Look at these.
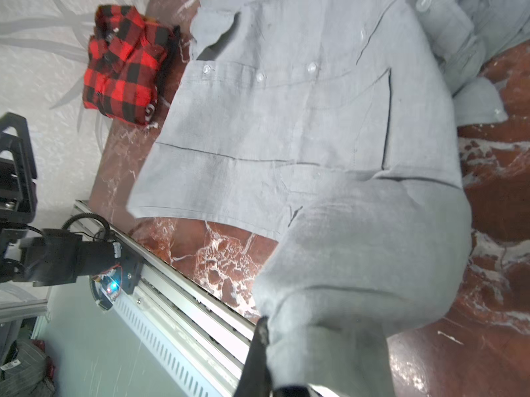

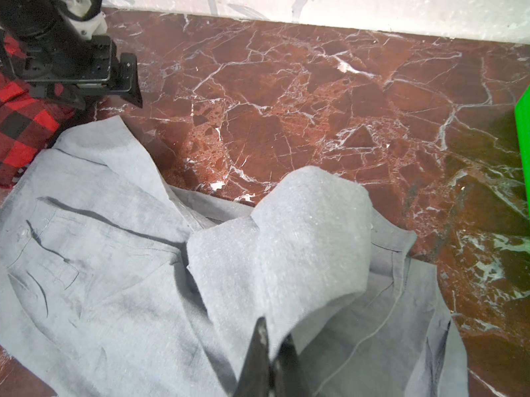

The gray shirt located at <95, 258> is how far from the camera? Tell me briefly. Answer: About 30.2 centimetres from the camera.
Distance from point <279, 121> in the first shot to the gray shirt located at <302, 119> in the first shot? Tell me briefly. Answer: About 3.7 centimetres.
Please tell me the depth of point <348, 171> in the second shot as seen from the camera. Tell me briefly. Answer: Estimated at 31.1 centimetres.
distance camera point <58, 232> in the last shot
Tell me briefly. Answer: Point <58, 232> in the last shot sits about 32.5 centimetres away.
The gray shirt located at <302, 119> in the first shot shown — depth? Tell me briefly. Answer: It's about 28.5 centimetres away.
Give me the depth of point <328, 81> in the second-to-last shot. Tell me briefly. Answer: Approximately 26.9 centimetres.
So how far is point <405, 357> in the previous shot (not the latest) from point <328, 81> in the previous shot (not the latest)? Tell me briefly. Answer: I'd say 28.0 centimetres.
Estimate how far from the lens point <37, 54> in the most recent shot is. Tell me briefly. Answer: 25.2 centimetres from the camera.
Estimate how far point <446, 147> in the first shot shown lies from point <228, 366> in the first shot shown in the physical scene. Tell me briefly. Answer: Roughly 33.2 centimetres.
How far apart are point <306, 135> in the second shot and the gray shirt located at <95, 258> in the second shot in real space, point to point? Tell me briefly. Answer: Around 33.7 centimetres.
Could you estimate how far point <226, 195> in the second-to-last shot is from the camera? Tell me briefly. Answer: Roughly 34.1 centimetres.
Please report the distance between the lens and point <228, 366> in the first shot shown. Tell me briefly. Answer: Approximately 29.4 centimetres.
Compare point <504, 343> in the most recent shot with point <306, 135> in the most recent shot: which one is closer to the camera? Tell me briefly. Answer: That's point <504, 343> in the most recent shot.
